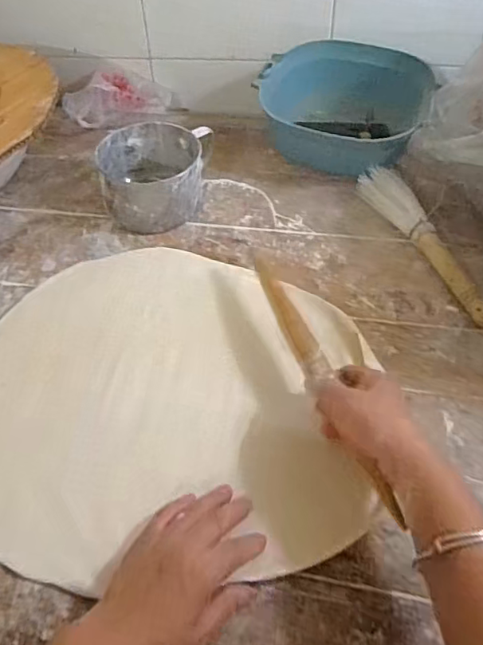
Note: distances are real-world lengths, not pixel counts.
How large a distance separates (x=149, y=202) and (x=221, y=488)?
341 mm

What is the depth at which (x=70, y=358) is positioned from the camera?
0.597m

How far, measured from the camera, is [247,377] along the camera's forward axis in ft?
1.994

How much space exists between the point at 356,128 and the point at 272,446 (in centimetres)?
54.3

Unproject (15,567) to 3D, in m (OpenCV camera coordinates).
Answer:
(-0.194, 0.192, 0.511)

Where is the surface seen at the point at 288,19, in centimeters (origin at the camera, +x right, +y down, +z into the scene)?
(7.9, -50.5, 81.4)

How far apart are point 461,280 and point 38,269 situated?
513 millimetres

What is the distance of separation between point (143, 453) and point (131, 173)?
0.414m

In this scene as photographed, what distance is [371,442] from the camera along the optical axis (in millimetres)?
487

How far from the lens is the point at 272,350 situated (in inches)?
24.39

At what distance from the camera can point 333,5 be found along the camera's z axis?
804mm

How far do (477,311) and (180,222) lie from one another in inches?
14.60

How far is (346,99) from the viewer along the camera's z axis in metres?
0.839

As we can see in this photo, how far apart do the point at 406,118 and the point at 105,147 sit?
482mm

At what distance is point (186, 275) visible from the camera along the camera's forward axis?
26.37 inches

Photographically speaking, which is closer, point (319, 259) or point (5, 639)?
point (5, 639)

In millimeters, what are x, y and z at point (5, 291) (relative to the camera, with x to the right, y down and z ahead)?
(-296, -47, 666)

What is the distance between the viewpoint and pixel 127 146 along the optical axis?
2.448 ft

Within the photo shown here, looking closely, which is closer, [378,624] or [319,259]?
[378,624]

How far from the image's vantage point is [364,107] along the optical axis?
0.846 m
